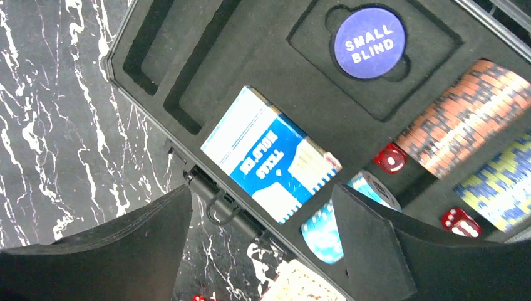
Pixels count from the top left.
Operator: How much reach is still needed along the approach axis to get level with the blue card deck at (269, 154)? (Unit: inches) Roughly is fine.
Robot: 2 inches
